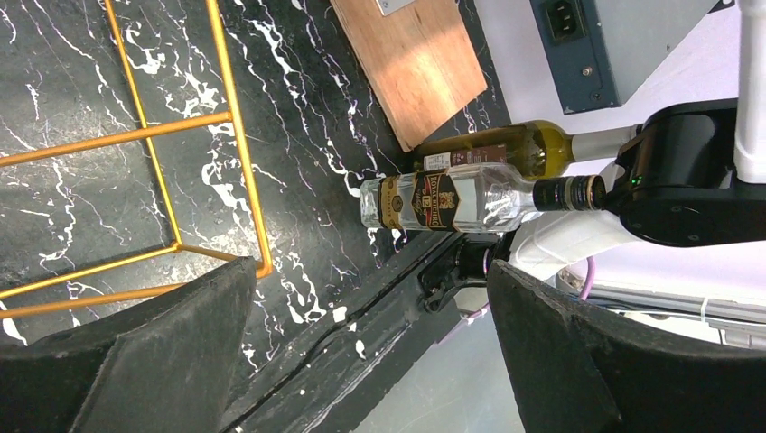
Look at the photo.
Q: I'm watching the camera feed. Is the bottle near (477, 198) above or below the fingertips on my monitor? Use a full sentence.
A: The bottle near (477, 198) appears above the fingertips in the camera image.
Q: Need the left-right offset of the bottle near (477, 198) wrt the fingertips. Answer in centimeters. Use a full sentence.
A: To be in line with the bottle near (477, 198), the fingertips should slide 9.8 cm to the right.
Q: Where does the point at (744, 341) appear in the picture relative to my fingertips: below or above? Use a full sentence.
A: The point at (744, 341) appears below the fingertips in the picture.
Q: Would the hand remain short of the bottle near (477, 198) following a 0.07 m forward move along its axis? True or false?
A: true
